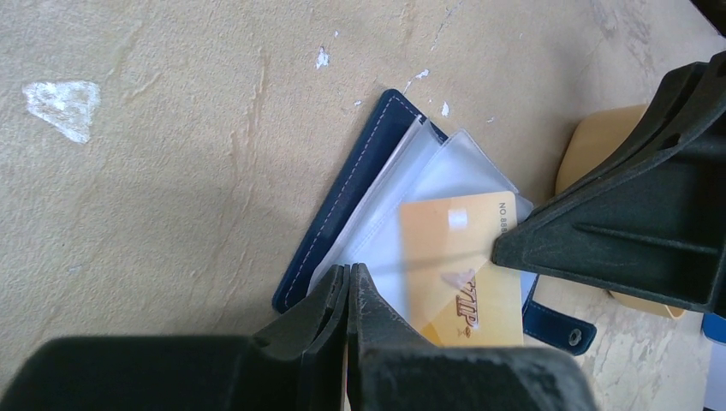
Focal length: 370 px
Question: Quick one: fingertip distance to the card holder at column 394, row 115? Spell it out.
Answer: seventy-one millimetres

